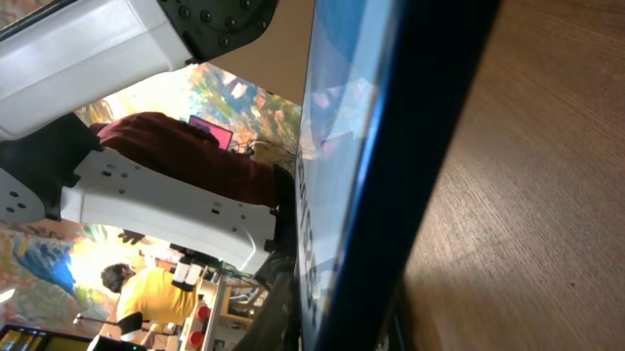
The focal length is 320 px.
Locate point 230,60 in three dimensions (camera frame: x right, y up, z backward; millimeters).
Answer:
(-194, 282, -780)

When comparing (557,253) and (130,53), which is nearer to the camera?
(130,53)

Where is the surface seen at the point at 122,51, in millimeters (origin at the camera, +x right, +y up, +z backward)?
(-112, 74, -188)

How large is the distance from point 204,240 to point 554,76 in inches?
14.42

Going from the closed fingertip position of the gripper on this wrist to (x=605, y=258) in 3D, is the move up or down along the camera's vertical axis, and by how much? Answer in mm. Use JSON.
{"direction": "down", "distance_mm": 20}

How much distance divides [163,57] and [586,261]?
0.307 meters

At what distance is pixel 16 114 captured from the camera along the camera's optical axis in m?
0.222

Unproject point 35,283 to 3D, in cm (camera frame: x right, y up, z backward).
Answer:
(-314.3, -124.4, -360.6)

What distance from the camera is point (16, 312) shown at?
3686 mm

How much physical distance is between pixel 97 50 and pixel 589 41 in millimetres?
378

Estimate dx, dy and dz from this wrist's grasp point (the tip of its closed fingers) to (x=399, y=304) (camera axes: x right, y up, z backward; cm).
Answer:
(10.7, -11.9, -28.0)

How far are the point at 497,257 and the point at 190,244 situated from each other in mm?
288

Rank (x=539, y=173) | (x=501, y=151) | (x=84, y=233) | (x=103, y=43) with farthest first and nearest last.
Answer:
(x=84, y=233) > (x=501, y=151) > (x=539, y=173) > (x=103, y=43)

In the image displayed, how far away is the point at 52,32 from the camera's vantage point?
7.38 inches

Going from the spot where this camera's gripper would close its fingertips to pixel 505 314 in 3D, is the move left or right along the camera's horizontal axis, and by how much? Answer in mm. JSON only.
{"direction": "right", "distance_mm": 158}

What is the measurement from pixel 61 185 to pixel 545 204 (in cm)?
40.0

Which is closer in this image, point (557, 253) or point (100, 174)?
point (557, 253)

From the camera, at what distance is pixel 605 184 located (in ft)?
0.727

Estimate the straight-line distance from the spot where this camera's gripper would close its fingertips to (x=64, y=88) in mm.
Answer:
218

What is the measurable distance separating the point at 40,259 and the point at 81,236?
1.853 feet

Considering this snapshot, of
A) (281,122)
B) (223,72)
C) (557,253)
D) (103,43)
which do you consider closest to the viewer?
(103,43)

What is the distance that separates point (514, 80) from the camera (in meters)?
0.332

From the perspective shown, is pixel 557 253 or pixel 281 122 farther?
pixel 281 122

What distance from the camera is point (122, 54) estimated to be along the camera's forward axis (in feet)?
0.620

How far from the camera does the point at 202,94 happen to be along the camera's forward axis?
101.43 inches

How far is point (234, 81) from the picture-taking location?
8.374ft

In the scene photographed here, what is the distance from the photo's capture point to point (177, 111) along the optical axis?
2633mm
